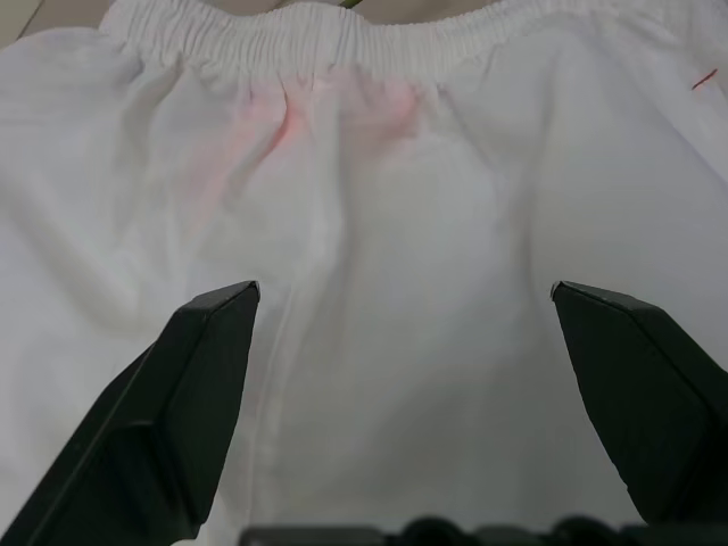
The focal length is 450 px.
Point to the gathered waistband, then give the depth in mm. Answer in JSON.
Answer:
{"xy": [342, 34], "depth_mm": 195}

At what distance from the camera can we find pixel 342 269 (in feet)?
0.472

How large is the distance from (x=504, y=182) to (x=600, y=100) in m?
0.043

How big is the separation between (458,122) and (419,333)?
0.090m

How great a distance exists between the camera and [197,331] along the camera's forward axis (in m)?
0.072

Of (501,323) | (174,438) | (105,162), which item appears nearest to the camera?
(174,438)

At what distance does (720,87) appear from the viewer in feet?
0.523

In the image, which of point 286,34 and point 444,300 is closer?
point 444,300

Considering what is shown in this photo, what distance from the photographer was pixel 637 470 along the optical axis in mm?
74

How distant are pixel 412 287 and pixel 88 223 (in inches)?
4.87

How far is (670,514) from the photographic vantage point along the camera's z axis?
2.60 inches

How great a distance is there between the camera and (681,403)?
0.064 meters

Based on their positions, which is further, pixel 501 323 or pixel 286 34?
pixel 286 34

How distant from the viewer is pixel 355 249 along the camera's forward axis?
14.9 cm

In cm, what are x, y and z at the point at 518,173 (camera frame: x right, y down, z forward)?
(5.2, -3.4, 15.0)

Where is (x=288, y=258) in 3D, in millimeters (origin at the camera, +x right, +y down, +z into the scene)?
(-25, -5, 149)

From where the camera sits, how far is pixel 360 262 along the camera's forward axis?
14.7 centimetres

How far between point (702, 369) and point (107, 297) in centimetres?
16.4
